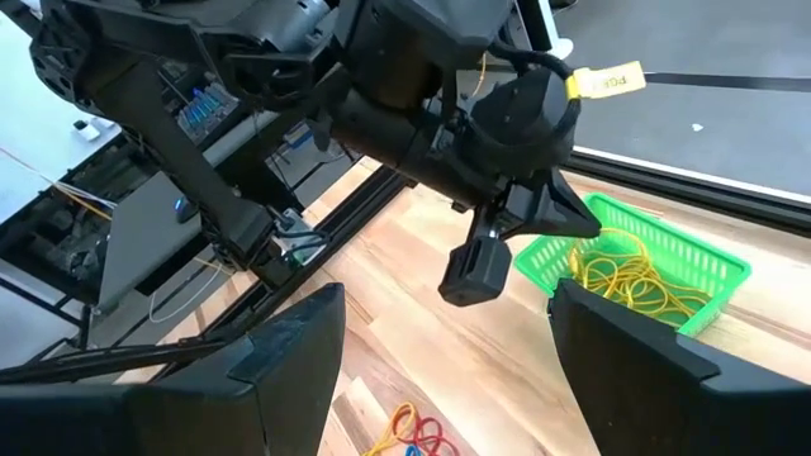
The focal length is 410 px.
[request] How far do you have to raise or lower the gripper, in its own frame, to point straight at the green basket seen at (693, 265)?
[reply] Down: 3.6 inches
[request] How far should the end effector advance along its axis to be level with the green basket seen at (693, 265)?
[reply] 8.4 inches
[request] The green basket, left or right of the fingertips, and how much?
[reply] Right: 8.8 inches
